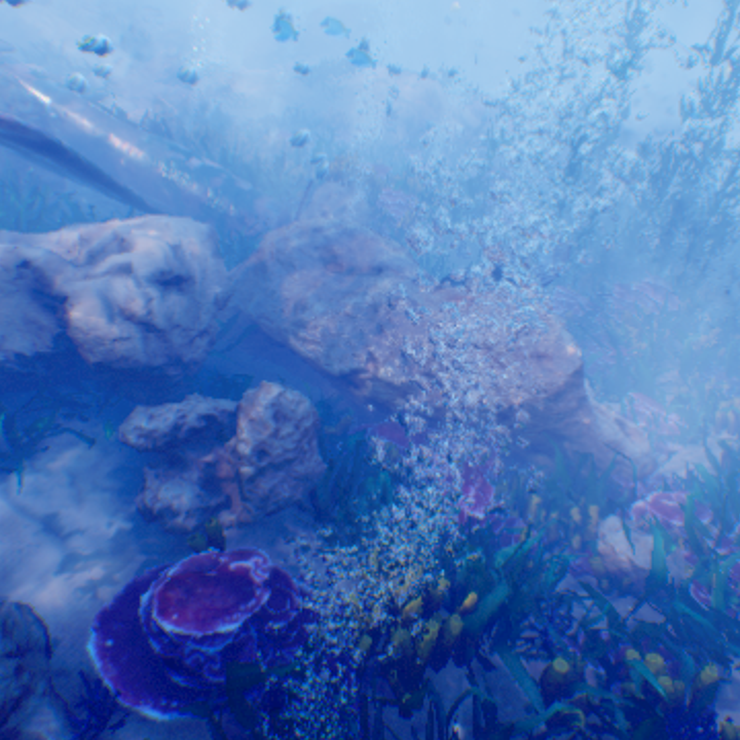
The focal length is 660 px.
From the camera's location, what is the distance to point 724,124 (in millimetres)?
16050

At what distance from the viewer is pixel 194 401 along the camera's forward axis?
7.78 m

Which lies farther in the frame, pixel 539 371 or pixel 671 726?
pixel 539 371

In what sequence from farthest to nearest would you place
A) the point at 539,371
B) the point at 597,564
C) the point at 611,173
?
1. the point at 611,173
2. the point at 539,371
3. the point at 597,564

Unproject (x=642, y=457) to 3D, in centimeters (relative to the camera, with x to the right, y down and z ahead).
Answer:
(392, 123, 924)

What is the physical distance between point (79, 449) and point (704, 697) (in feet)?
23.3

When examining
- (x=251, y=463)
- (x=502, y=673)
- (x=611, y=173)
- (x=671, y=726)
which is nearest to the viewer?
(x=671, y=726)

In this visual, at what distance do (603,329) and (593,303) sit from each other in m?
0.69

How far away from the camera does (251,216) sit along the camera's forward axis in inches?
568

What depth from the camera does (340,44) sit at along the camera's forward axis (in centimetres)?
3962

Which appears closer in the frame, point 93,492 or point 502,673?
point 502,673

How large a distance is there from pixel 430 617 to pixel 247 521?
2433 millimetres

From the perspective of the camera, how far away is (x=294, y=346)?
995cm

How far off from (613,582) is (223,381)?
217 inches

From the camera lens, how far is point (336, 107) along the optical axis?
27.8 meters

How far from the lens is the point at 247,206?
14444mm

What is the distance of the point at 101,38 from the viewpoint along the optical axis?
389 inches

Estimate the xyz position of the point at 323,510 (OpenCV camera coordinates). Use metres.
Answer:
(-0.48, 1.54, 7.56)

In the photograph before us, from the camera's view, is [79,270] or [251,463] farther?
[79,270]

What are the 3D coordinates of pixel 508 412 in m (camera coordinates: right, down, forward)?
(1.92, 0.55, 8.89)

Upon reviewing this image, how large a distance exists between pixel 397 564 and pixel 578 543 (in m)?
2.89

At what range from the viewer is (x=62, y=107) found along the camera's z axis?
14.7 m

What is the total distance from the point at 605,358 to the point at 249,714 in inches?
414
